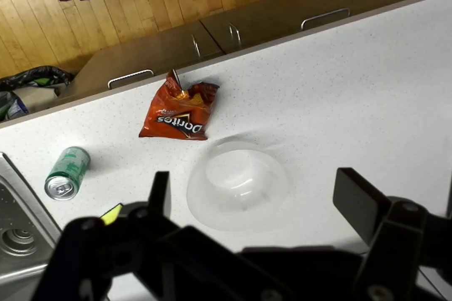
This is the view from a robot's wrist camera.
The physical width of the can at (67, 174) comes out to 5.4 cm.
The physical length of the can at (67, 174) comes to roughly 11.1 cm.
